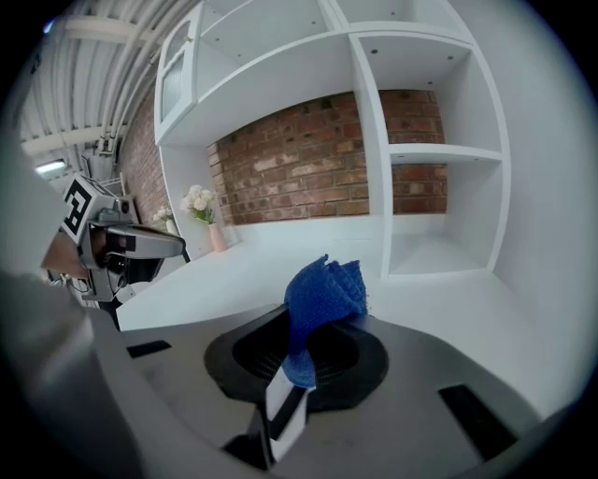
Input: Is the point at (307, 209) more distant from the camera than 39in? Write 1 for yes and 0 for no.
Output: 0
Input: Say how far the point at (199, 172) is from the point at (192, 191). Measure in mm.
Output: It's about 171mm.
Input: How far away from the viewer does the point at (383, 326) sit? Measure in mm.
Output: 60mm.
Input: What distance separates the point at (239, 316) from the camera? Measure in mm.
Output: It's 78mm away.
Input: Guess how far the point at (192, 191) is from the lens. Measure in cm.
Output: Depth: 45.3cm.
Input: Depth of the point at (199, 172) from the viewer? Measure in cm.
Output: Somewhere near 55.0cm.
